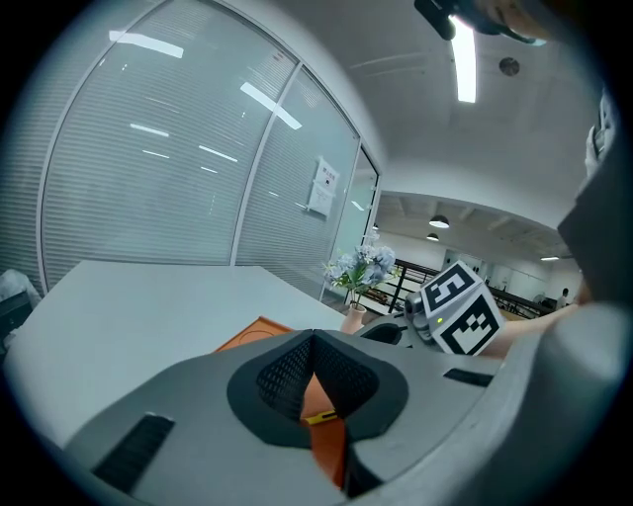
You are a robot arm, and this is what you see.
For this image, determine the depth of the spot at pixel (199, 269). about 63.4 cm
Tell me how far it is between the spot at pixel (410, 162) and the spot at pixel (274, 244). about 271.7 cm
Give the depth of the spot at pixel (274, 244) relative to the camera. about 109.8 cm
